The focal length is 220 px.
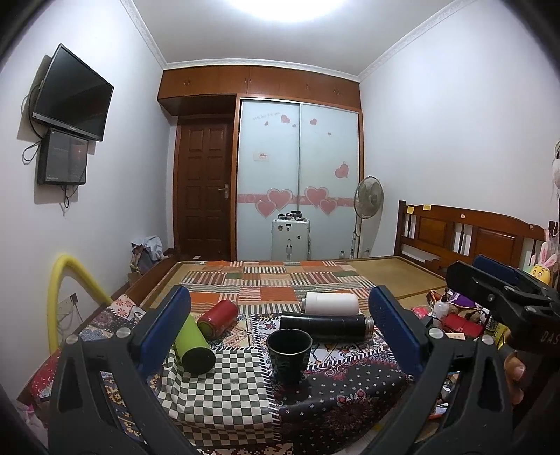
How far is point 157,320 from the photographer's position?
7.9 centimetres

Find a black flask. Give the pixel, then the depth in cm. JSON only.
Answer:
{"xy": [325, 324], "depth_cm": 41.5}

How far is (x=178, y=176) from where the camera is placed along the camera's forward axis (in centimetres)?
277.2

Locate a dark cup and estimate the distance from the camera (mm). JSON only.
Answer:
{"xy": [289, 355], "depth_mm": 275}

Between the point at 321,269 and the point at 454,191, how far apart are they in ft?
3.744

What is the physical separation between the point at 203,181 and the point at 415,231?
264.0cm

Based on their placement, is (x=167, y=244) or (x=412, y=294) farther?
(x=167, y=244)

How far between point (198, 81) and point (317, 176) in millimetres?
1870

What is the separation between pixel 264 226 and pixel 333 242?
851mm

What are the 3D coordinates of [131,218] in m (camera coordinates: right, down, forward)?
(-1.465, -0.065, 1.755)

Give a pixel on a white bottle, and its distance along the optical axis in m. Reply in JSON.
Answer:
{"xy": [330, 303], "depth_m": 0.477}

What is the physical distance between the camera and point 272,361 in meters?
0.292

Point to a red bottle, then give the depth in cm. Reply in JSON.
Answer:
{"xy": [218, 317], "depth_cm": 44.1}

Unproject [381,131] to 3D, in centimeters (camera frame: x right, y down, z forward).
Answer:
(110.7, -103.7, 201.3)

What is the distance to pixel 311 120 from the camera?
2.326 m

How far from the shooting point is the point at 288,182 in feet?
7.898

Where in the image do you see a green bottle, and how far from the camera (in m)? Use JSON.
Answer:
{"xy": [192, 345], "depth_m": 0.311}

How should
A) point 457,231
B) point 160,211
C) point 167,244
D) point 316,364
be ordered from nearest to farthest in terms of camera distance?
1. point 316,364
2. point 457,231
3. point 160,211
4. point 167,244

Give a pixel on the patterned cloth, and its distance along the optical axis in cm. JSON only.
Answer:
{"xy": [216, 389], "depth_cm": 27.5}

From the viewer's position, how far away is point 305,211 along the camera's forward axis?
2469mm

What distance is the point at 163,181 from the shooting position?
2.625m

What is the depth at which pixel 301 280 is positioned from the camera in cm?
128.1
